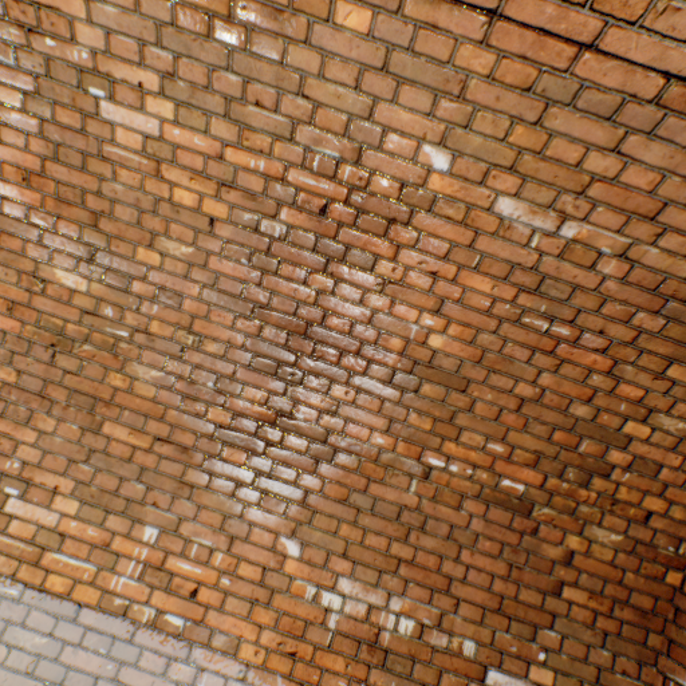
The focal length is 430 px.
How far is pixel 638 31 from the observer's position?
51.5 inches

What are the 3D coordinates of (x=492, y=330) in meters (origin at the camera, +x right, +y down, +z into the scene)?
(0.77, -0.06, 2.25)

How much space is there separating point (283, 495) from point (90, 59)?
7.67 feet

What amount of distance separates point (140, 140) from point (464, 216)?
159cm

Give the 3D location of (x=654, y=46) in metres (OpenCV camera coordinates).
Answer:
(0.93, -0.89, 1.33)

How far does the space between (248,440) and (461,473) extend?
125cm

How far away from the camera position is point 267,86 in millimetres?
1819

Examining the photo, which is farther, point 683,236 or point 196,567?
point 196,567

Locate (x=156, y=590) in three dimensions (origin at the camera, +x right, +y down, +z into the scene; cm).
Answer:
(-102, 135, 227)

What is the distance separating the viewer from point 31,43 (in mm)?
1912

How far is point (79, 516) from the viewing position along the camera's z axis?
2.33 m

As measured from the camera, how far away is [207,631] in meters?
2.24

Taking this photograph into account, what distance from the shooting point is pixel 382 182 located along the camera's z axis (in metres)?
1.97

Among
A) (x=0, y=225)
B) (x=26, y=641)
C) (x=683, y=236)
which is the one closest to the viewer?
(x=683, y=236)

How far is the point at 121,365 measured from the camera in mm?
2450

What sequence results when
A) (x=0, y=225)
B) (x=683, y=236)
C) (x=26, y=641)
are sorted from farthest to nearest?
(x=0, y=225) → (x=26, y=641) → (x=683, y=236)

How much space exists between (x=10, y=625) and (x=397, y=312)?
2.59 meters

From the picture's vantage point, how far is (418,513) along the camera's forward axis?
2474 mm

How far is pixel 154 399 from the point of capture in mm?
2457

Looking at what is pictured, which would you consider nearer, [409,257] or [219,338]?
[409,257]

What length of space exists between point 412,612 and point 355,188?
2.29 m

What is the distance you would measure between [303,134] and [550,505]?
7.79 ft
